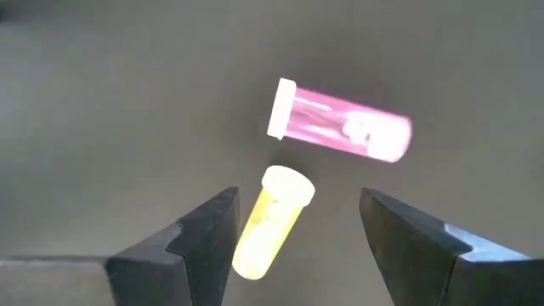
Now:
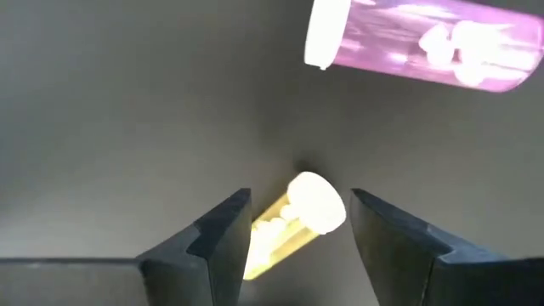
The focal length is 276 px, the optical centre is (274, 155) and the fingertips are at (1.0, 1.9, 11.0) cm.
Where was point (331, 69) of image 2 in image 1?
[285, 139]
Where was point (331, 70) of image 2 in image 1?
[284, 140]
